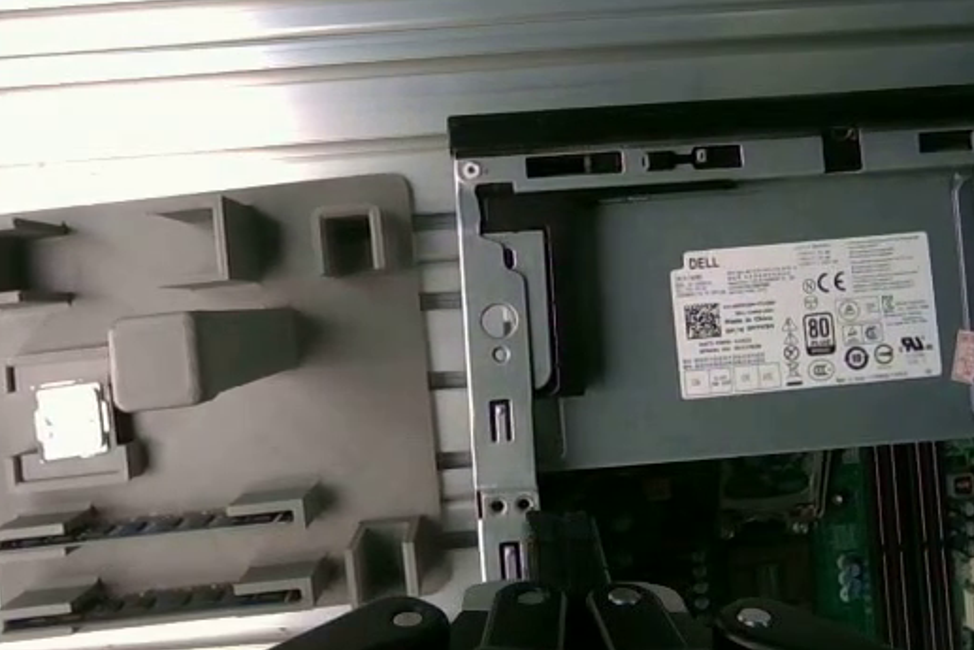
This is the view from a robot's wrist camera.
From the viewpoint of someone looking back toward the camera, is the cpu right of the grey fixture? Yes.
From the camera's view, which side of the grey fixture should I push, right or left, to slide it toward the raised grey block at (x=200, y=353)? Right.
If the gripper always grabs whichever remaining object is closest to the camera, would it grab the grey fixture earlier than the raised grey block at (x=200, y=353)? No.
